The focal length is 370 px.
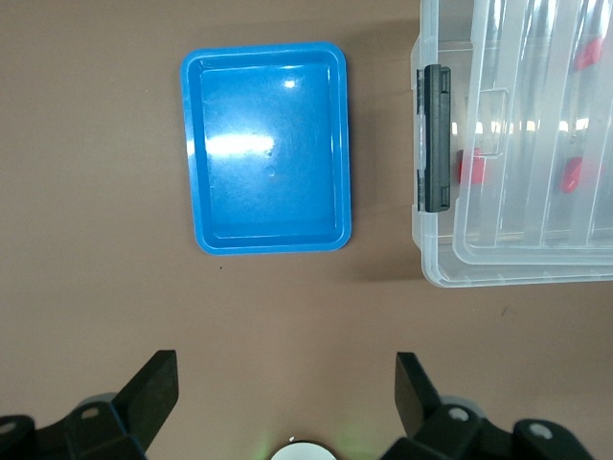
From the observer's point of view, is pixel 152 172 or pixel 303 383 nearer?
pixel 152 172

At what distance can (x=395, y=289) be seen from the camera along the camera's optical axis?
0.667 metres

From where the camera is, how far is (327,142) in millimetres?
625

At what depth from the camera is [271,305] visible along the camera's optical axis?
675 millimetres

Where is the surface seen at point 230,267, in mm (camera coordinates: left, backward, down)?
(142, -665, 60)

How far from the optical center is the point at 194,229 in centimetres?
63.0

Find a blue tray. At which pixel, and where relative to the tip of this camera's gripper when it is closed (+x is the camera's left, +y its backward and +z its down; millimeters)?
(202, 144), offset (169, -457, -213)

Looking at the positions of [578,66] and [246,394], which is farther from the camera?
[246,394]

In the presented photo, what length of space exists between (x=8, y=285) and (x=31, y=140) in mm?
269

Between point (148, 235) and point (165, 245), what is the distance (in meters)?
0.034

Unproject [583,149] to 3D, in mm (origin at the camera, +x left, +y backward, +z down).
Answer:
(-461, -618, -141)

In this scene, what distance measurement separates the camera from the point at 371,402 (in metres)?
0.705

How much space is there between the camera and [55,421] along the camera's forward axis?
72.1 cm

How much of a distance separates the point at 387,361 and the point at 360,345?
0.060m

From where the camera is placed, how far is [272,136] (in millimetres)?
625

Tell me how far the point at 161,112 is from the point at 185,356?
44.0cm

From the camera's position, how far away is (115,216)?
65.2cm
